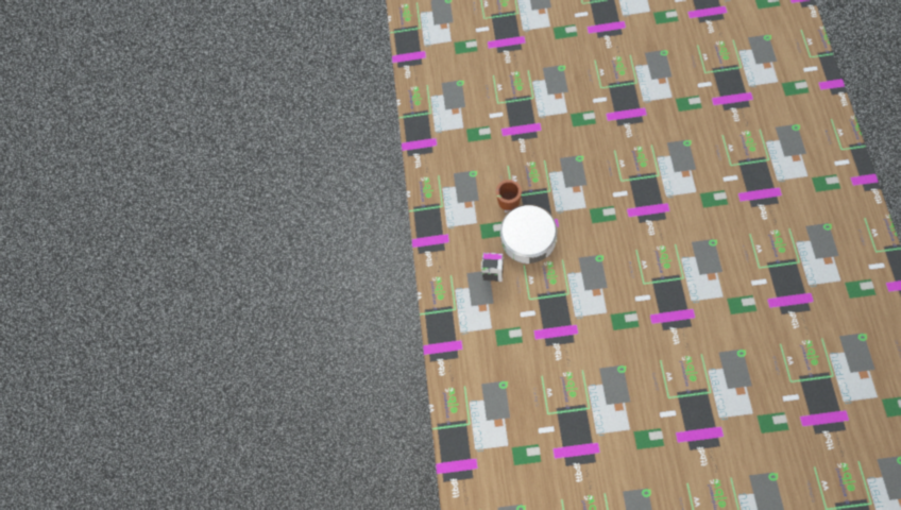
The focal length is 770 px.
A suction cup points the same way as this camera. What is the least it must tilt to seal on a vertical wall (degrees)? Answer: 69
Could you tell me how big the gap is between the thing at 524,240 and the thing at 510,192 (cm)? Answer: 0.9
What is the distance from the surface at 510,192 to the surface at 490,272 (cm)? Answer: 15.3
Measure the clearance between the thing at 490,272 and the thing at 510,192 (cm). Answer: 9.1
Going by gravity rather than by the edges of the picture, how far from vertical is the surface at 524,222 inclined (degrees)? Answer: 90
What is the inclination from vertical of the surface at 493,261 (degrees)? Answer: 90
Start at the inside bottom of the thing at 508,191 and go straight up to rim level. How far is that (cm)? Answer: 3.4
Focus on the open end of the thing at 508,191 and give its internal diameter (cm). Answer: 3.1
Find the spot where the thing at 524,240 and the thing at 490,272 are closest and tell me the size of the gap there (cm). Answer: 1.8
